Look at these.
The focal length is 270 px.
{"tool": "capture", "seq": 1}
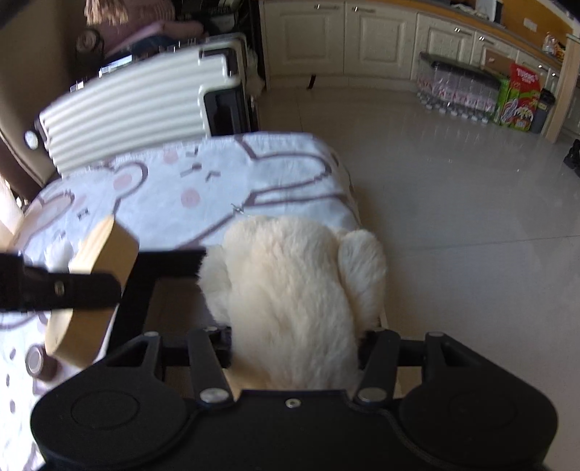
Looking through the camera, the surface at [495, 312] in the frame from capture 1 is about 40.7 centimetres away.
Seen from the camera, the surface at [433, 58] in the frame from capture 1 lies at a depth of 85.3 centimetres.
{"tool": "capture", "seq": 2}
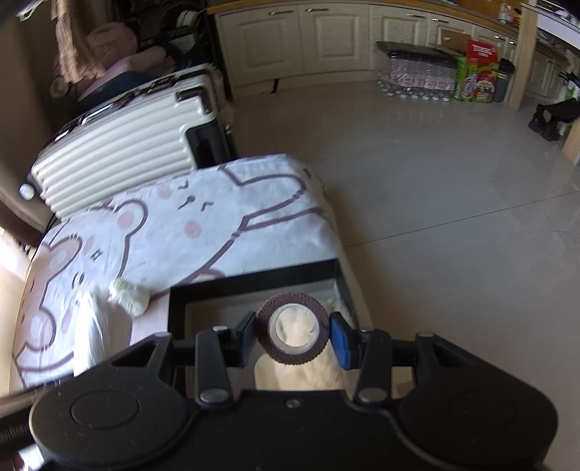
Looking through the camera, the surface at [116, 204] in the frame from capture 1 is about 36.8 centimetres away.
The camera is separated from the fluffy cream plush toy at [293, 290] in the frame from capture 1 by 9.7 centimetres.
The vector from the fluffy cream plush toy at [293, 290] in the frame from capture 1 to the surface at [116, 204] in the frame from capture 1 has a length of 40.8 centimetres.
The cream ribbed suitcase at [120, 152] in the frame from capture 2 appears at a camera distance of 44.1 centimetres.
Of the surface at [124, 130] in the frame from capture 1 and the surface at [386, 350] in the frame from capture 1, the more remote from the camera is the surface at [124, 130] in the frame from capture 1.
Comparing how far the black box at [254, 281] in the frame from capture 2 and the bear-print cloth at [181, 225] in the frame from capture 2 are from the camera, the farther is the bear-print cloth.
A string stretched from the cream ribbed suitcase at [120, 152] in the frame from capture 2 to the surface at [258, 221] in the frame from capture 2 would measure 33.7 centimetres.
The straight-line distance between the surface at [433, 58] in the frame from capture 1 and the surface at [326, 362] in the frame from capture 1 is 132.6 centimetres.
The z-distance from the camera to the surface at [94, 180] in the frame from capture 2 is 46.5 centimetres.
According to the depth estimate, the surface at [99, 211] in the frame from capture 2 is 49.0 centimetres from the camera.
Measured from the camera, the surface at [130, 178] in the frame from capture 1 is 40.6 centimetres away.
